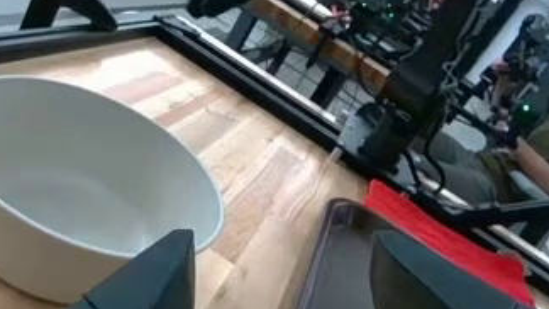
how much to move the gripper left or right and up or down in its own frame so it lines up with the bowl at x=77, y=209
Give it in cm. Left by 12.4 centimeters / down by 10.3 centimeters.
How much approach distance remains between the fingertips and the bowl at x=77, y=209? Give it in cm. About 24.9 centimeters.
